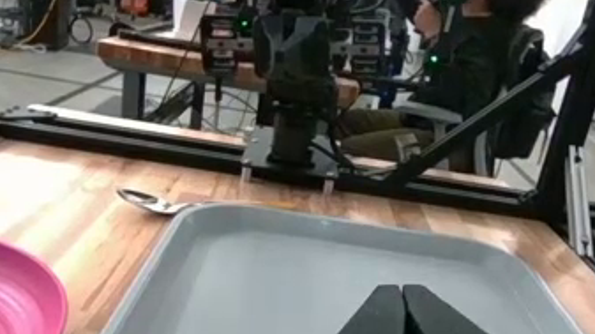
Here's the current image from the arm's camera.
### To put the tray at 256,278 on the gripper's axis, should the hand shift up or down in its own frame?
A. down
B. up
A

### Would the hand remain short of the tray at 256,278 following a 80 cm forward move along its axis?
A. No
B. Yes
A

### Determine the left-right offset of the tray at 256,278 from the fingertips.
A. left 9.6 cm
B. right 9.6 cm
A

